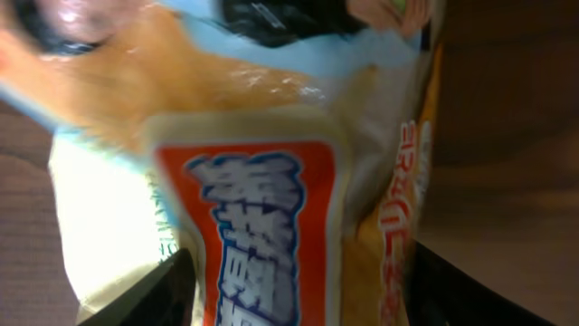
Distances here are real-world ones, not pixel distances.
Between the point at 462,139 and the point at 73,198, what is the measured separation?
0.442ft

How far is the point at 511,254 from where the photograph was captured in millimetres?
112

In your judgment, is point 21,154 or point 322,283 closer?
point 322,283

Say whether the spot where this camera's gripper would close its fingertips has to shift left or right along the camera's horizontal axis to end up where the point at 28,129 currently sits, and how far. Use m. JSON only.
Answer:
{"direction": "left", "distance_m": 0.089}

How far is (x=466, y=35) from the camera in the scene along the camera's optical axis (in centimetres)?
9.2

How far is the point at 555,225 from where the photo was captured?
0.108 m

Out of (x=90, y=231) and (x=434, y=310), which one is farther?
(x=90, y=231)

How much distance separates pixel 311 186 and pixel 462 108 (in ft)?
0.205

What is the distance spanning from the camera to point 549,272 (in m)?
0.114

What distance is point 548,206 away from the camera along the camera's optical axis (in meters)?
0.106

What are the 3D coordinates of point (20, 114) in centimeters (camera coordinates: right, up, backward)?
(-9.1, 1.6, -10.0)

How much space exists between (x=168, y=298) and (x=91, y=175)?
4.9 centimetres

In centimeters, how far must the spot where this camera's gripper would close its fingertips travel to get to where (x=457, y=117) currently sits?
7.6

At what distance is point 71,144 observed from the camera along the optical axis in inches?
3.76

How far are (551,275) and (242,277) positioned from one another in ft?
0.399

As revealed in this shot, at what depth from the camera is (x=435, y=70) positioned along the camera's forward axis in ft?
0.302

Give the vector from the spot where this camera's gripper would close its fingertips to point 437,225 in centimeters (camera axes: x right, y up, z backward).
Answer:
(5.6, 1.1, -1.4)

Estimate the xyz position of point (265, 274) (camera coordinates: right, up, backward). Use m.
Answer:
(-0.006, -0.029, -0.076)

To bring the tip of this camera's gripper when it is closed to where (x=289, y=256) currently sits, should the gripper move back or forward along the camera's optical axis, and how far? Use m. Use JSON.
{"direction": "back", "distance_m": 0.020}

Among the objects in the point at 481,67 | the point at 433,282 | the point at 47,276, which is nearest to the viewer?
the point at 433,282

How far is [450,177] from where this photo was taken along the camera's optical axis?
0.340 feet

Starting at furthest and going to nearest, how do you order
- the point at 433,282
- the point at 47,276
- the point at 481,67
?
the point at 47,276 → the point at 481,67 → the point at 433,282

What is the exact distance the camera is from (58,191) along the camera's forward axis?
0.336 feet

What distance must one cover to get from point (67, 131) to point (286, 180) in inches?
3.03

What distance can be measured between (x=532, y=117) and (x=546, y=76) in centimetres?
1.3

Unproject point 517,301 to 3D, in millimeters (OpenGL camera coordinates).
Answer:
(93, -56, -117)

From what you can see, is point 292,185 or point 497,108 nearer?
point 292,185
